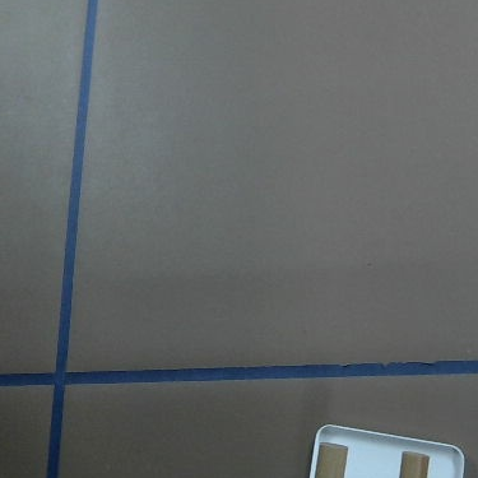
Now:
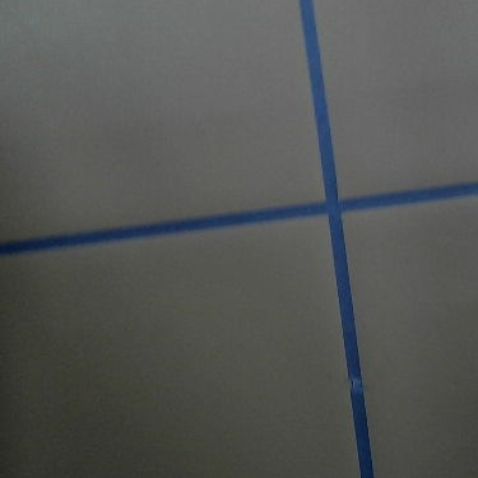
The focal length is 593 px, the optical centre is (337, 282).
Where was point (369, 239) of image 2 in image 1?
[83, 411]
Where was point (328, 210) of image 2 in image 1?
[54, 381]
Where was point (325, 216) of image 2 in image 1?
[51, 385]
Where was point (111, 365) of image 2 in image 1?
out of view
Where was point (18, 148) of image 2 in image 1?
out of view
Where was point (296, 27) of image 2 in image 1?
[62, 226]
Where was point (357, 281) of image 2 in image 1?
[66, 449]
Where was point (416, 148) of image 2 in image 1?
[135, 334]
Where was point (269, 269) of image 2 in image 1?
out of view
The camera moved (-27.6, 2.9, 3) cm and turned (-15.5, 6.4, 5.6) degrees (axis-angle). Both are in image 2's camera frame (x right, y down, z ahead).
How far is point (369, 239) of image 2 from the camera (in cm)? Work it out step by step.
Match in image 1: (83, 411)
Lens distortion: small
With the camera's turn undone = (83, 411) rotated by (15.5, -6.4, -5.6) degrees = (15, 279)
Disparity in x = 15 - 369 = -354 px
Pixels from centre = 15 - 337 = -322 px
Depth = (focal length * move right - pixels from centre * move ahead) / disparity = (593 * (-27.6) - (-322) * 3) / (-354) = (-16366.8 - (-966)) / (-354) = -15400.8 / (-354) = 43.5 cm
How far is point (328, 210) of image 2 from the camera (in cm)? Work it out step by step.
Match in image 1: (54, 381)
Lens distortion: small
With the camera's turn undone = (54, 381) rotated by (15.5, -6.4, -5.6) degrees = (-23, 252)
Disparity in x = -23 - 328 = -351 px
Pixels from centre = -23 - 337 = -360 px
Depth = (focal length * move right - pixels from centre * move ahead) / disparity = (593 * (-27.6) - (-360) * 3) / (-351) = (-16366.8 - (-1080)) / (-351) = -15286.8 / (-351) = 43.6 cm
